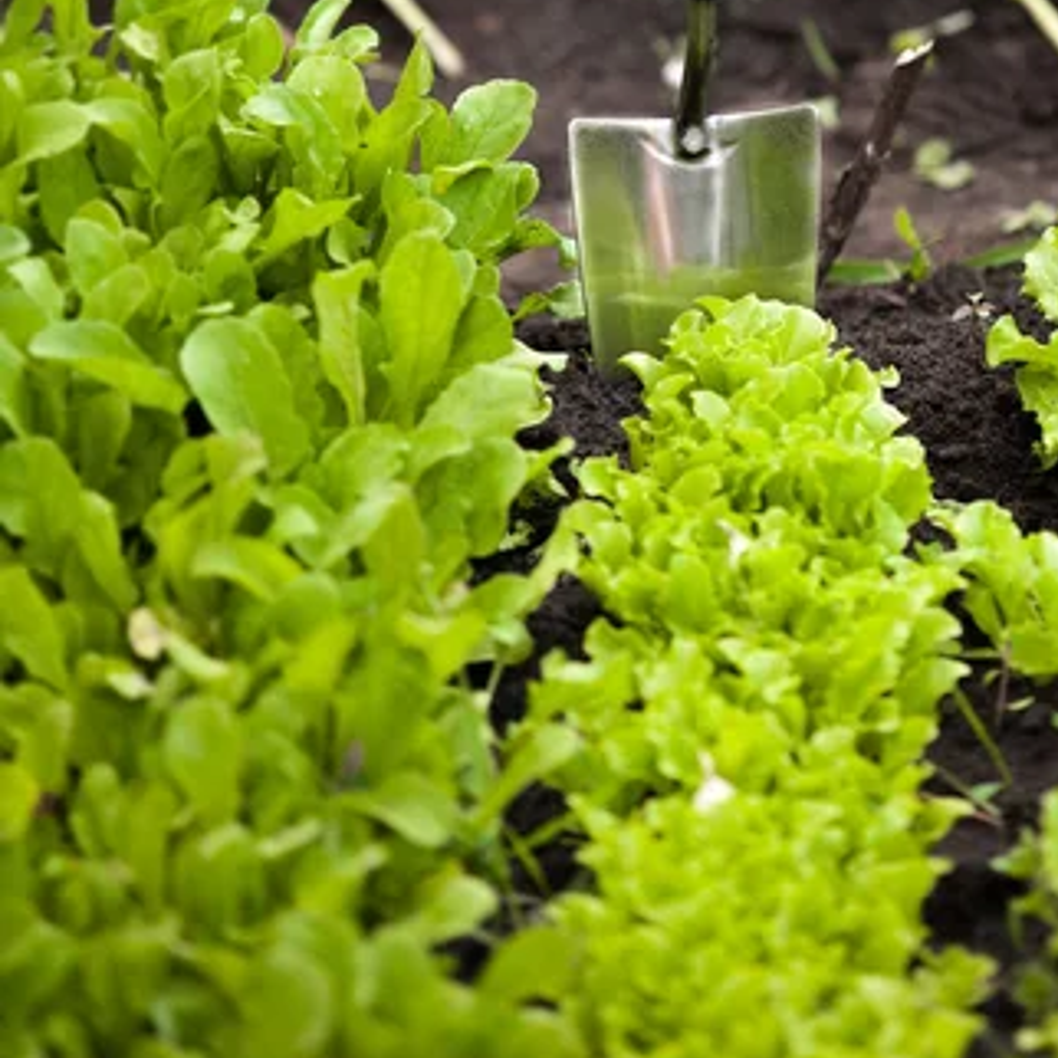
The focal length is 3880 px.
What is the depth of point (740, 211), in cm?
116.5
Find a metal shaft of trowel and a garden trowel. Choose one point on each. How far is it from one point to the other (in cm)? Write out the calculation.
Metal shaft of trowel: at (698, 80), depth ≈ 114.8 cm
Garden trowel: at (698, 156), depth ≈ 116.1 cm
Difference in the image plane ≈ 2.2 cm
Depth difference = 116.1 - 114.8 = 1.3 cm
Straight-line distance = √(difference in the image plane² + depth difference²) = √(2.2² + 1.3²) = 2.6 cm
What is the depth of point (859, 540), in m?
1.044
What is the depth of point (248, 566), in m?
0.952
